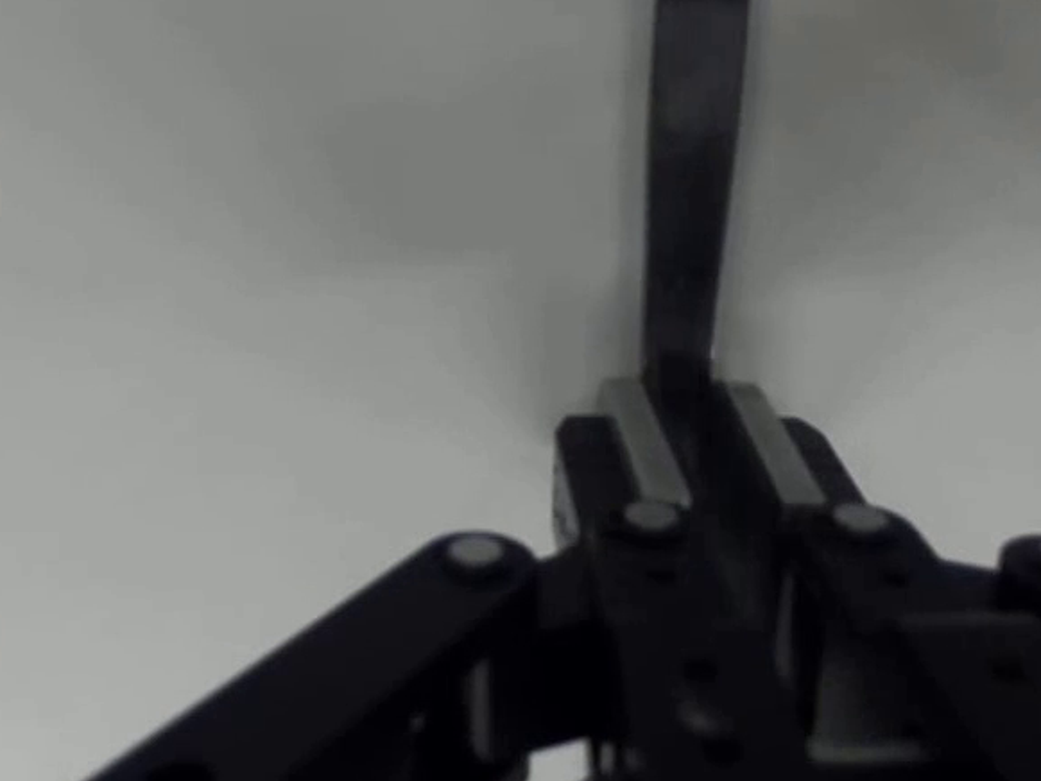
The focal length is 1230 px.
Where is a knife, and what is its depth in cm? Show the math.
Location: (701, 31)
Edges: (650, 32), (748, 39)
Span in the image = sqrt((748 - 650)^2 + (39 - 32)^2) = 98 px
Physical span: about 1.2 cm
Distance = focal length * physical span / span in the image = 1230 * 1.2 / 98 = 15.1 cm
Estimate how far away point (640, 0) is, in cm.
15.4
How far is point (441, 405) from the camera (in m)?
0.170
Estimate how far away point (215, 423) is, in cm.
17.2
